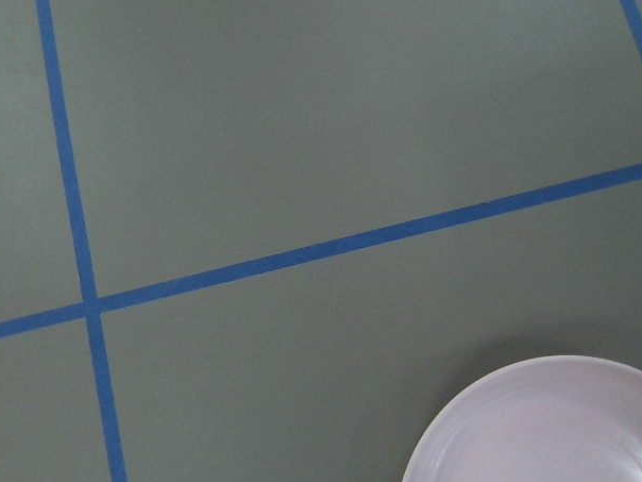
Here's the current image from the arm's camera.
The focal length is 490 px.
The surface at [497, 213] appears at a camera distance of 0.321m.
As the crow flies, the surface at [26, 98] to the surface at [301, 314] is 0.252m.
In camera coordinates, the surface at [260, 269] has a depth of 0.326m.
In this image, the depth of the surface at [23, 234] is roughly 0.341m.
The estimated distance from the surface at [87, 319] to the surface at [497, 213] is 0.279m.
